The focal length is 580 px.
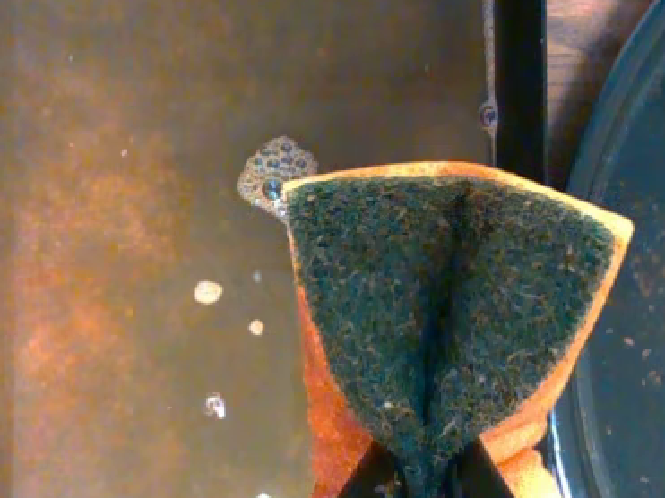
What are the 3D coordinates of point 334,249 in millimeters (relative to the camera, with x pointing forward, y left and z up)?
(87, -1, 0)

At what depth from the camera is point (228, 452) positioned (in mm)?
199

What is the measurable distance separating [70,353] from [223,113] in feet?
0.30

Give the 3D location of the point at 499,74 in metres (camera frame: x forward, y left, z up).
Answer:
(0.194, -0.057, 0.060)

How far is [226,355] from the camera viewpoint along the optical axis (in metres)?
0.20

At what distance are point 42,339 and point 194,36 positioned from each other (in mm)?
111

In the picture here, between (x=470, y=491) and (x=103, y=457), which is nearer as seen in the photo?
(x=470, y=491)

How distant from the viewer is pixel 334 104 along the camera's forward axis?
0.20m

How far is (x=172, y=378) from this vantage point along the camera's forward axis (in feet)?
0.66

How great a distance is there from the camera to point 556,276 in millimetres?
78

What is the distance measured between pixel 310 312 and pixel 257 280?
0.378 ft

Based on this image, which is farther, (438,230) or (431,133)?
(431,133)

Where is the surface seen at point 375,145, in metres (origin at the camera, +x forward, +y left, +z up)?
(0.199, -0.015, 0.035)

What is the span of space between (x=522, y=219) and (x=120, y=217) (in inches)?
6.15

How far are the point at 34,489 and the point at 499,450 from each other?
0.18 metres

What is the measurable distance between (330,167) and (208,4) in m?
0.07

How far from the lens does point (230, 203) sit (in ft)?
0.66

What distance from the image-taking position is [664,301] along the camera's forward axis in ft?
0.62

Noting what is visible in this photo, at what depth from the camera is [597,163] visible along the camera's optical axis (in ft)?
0.61

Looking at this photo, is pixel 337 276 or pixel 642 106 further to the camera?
pixel 642 106

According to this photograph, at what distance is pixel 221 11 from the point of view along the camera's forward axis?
0.20 meters
